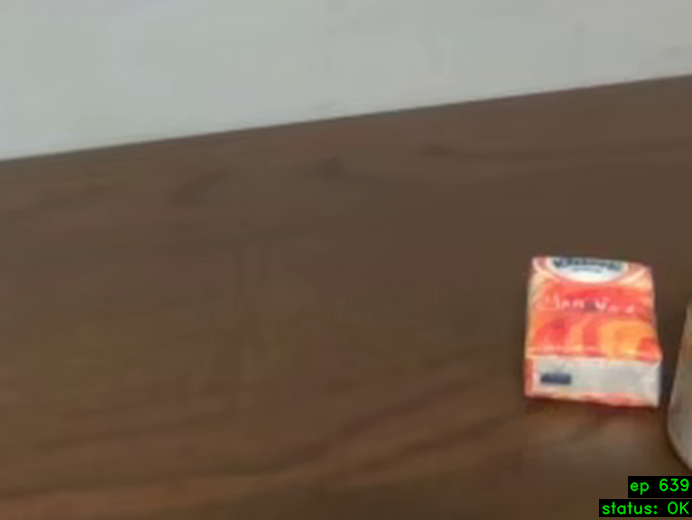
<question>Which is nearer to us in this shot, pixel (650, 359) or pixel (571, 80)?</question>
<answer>pixel (650, 359)</answer>
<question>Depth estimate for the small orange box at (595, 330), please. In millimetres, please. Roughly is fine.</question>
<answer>roughly 352 millimetres</answer>
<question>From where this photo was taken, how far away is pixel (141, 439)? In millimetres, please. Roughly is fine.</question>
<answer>roughly 347 millimetres</answer>
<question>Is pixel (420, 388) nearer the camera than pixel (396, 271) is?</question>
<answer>yes</answer>
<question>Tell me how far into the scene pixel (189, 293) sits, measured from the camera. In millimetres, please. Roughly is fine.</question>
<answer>roughly 435 millimetres</answer>
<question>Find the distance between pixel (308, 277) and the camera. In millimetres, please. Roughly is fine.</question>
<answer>roughly 442 millimetres</answer>
